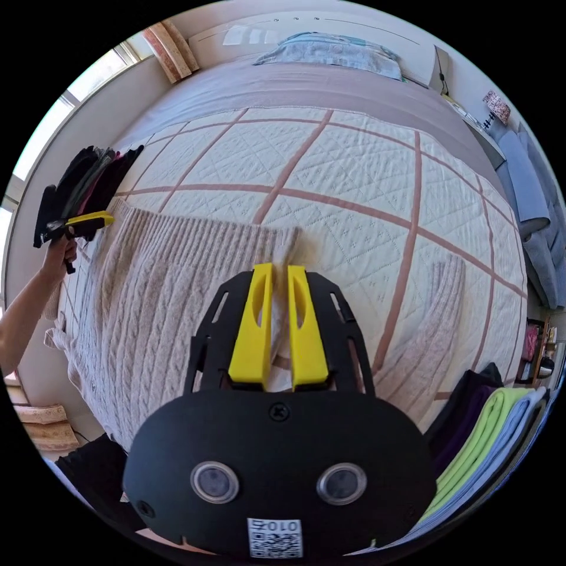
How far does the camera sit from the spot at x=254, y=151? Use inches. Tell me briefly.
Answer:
The distance from the camera to the spot at x=254, y=151 is 7.3 inches.
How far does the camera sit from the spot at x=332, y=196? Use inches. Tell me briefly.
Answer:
The distance from the camera to the spot at x=332, y=196 is 6.1 inches.
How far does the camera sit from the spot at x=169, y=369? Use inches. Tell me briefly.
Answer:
The distance from the camera to the spot at x=169, y=369 is 5.8 inches.
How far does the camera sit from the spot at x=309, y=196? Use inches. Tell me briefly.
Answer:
The distance from the camera to the spot at x=309, y=196 is 6.2 inches.
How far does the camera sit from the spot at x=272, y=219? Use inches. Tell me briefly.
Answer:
The distance from the camera to the spot at x=272, y=219 is 6.3 inches.
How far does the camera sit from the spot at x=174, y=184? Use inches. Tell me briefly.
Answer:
The distance from the camera to the spot at x=174, y=184 is 7.9 inches.
